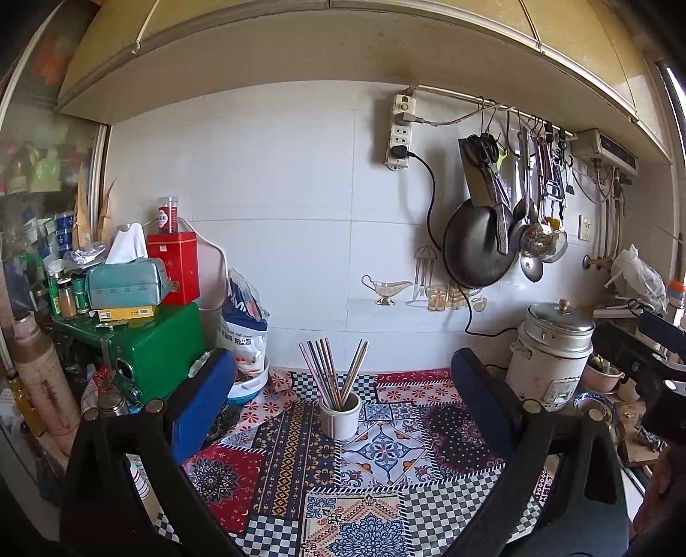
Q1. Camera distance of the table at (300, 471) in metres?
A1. approximately 0.417 m

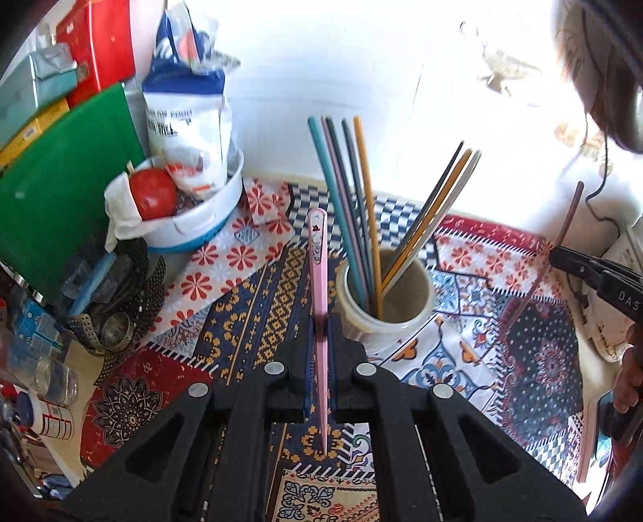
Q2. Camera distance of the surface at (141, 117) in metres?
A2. approximately 0.281 m

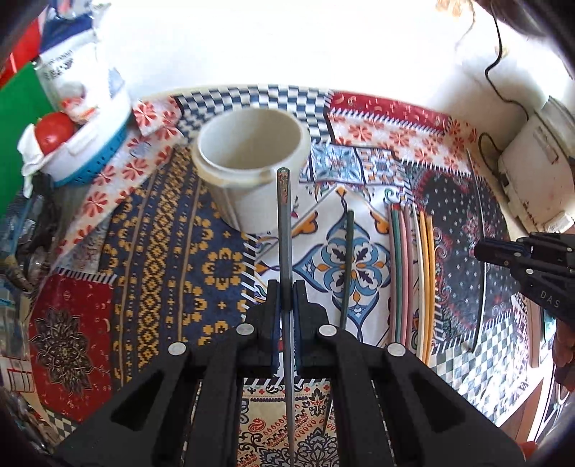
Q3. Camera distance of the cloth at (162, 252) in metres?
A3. approximately 0.205 m

